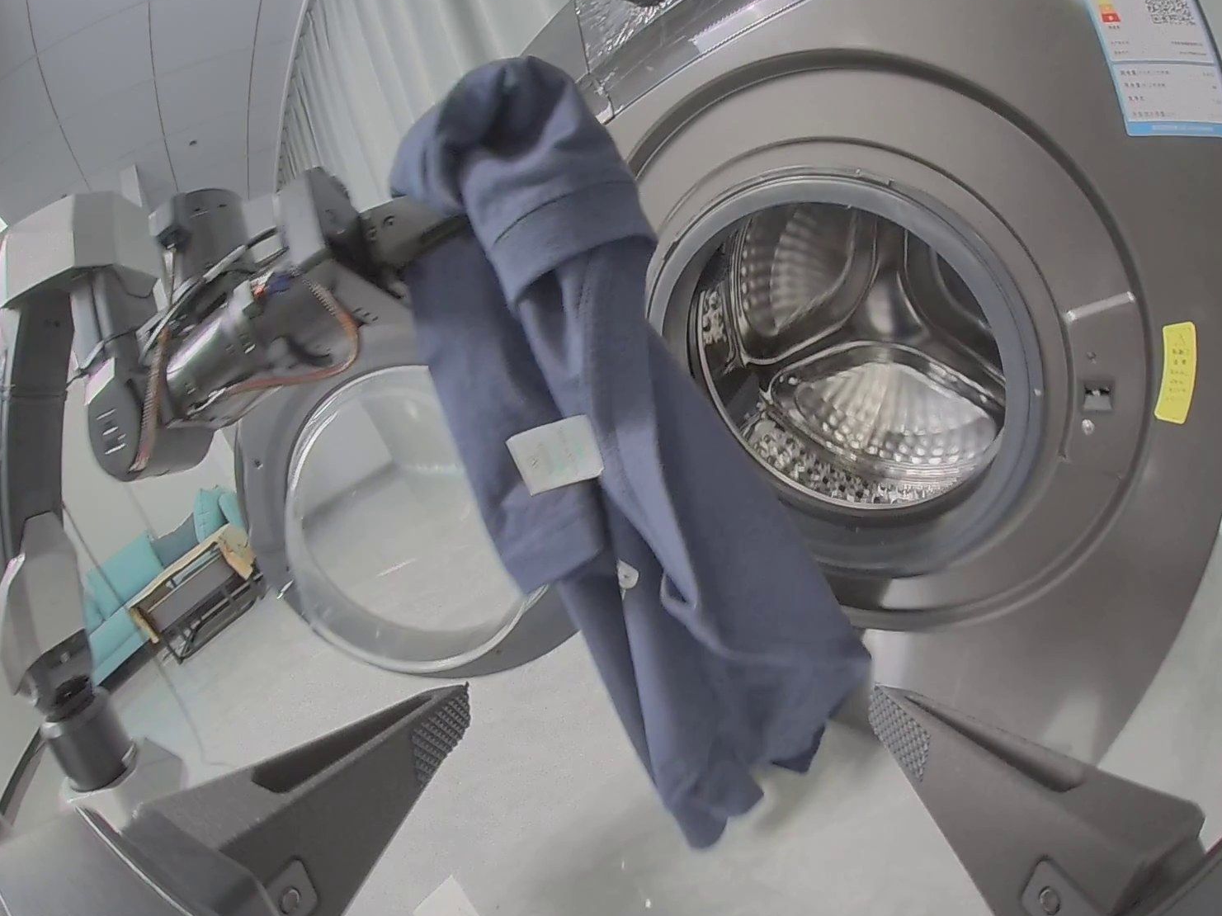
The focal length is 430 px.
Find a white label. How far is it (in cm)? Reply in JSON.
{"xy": [552, 456], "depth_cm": 18.2}
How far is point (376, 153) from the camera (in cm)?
134.2
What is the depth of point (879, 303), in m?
0.49
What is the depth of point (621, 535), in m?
0.20
